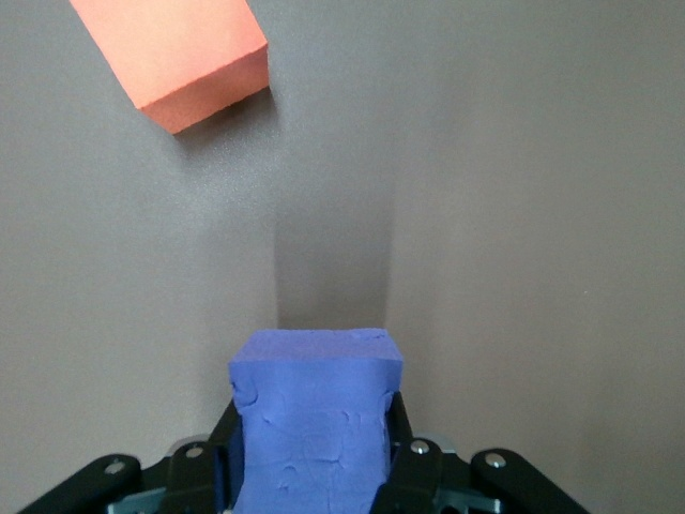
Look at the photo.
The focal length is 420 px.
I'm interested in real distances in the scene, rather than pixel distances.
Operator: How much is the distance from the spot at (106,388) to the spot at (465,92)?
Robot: 26.2 cm.
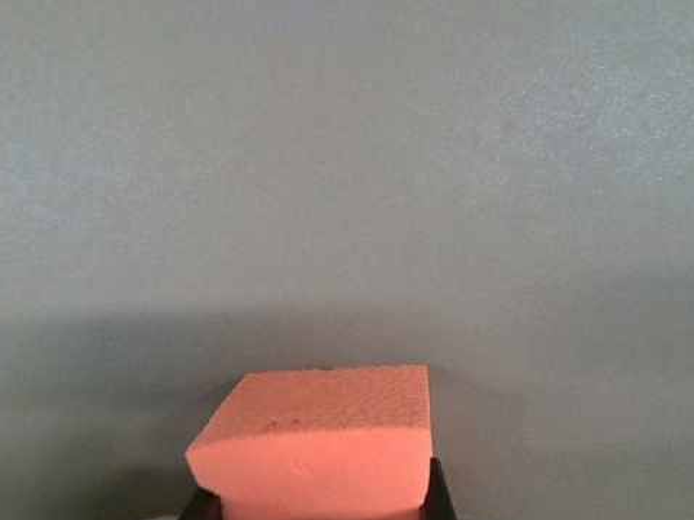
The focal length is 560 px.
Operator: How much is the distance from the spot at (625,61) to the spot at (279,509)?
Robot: 16.3 cm.
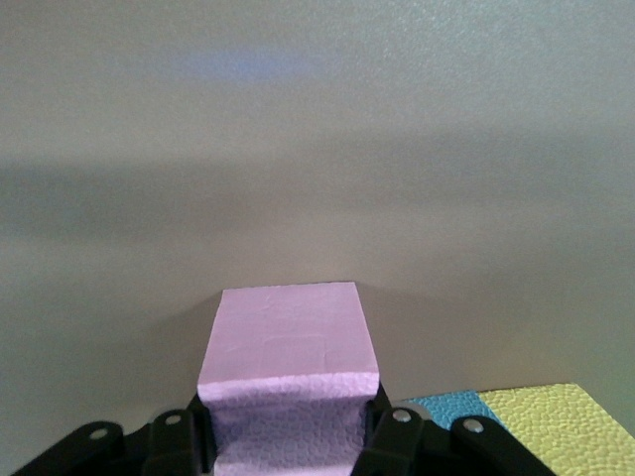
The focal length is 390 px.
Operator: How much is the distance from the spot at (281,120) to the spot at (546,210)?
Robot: 12.7 cm.
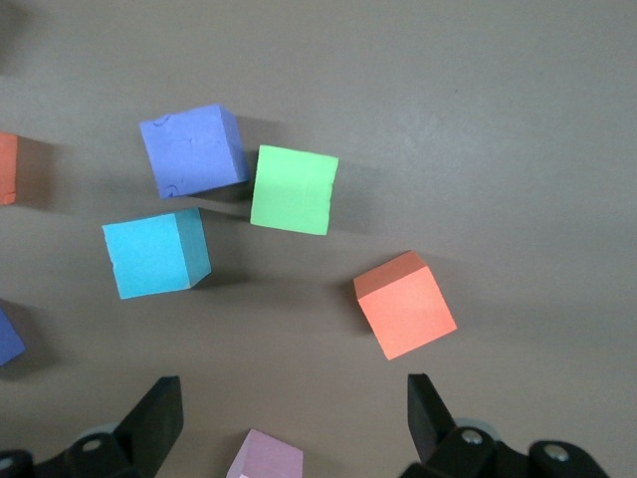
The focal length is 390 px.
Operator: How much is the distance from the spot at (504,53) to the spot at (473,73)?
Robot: 3.0 cm.
